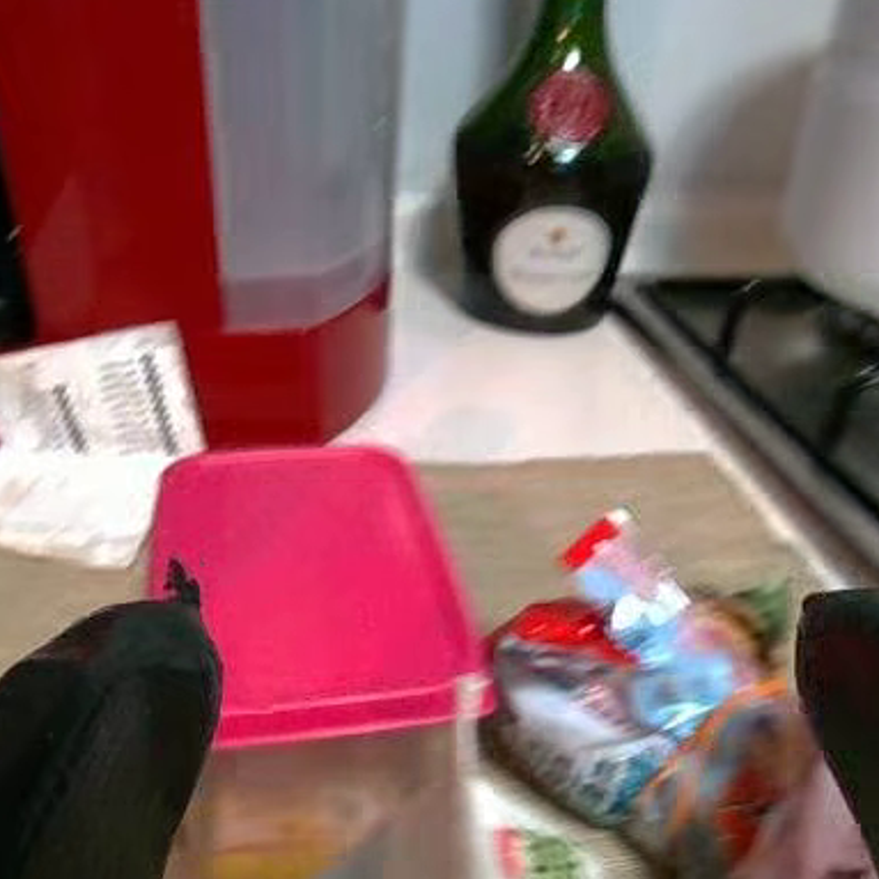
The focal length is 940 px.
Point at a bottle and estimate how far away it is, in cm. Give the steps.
Location: (549, 152)
Opposite edges: (455, 156), (648, 156)
Size in pixels = 648 − 455 = 193 px
Actual size ≈ 9.2 cm
Distance from the camera = focal length × actual size / size in pixels = 940 × 9.2 / 193 = 44.8 cm
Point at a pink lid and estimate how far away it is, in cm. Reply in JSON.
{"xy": [340, 623], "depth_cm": 20.3}
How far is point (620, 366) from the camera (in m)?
0.459
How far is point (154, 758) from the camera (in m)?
0.083
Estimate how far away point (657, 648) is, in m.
0.201
